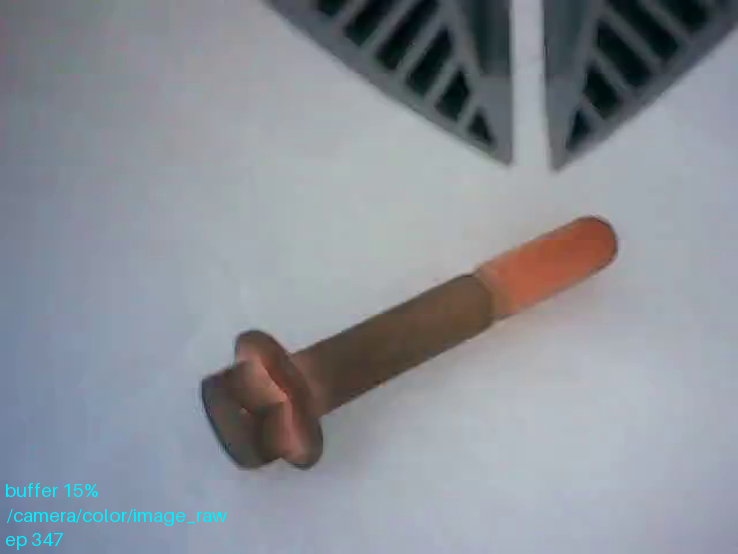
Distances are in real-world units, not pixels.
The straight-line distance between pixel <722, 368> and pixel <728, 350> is 0.007 m.
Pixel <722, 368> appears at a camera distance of 0.180 m.
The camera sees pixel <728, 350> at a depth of 0.178 m.
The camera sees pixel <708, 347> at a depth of 0.179 m.
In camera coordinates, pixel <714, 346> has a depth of 0.179 m.
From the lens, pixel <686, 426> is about 0.189 m away.
